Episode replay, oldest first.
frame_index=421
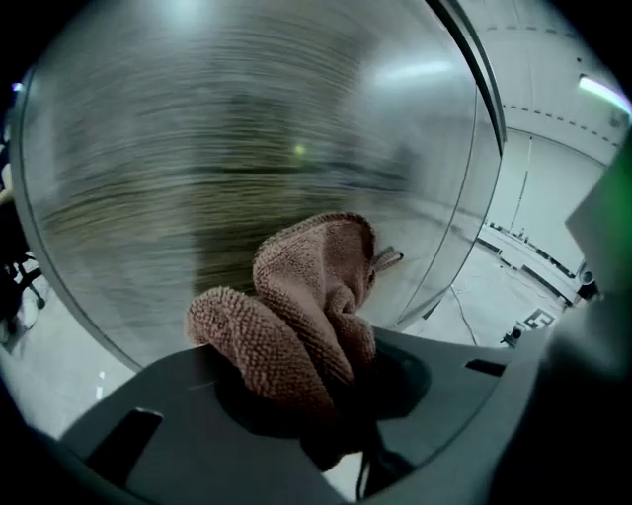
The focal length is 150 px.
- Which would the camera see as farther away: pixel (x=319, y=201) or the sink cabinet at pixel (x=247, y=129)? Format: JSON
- {"answer": "pixel (x=319, y=201)"}
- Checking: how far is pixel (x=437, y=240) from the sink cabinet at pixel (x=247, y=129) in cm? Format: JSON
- {"answer_cm": 22.5}
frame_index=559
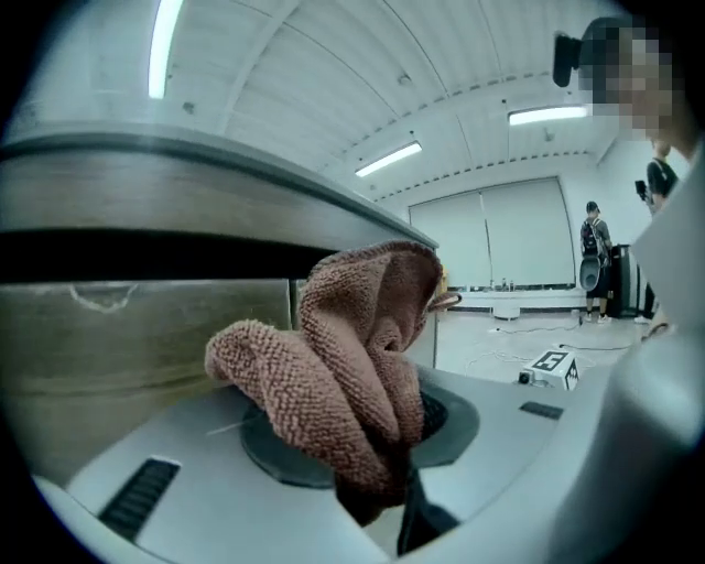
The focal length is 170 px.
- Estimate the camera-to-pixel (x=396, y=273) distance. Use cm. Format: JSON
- {"answer_cm": 7.5}
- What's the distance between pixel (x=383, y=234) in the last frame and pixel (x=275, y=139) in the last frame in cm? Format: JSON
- {"answer_cm": 299.3}
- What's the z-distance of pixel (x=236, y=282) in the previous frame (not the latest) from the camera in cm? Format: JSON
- {"answer_cm": 8.3}
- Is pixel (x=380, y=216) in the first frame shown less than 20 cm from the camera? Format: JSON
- {"answer": true}
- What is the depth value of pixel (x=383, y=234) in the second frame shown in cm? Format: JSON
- {"answer_cm": 21.7}
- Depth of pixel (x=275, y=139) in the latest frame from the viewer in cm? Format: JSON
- {"answer_cm": 195.5}
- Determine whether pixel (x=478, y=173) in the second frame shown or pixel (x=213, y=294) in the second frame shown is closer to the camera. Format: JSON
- {"answer": "pixel (x=213, y=294) in the second frame shown"}
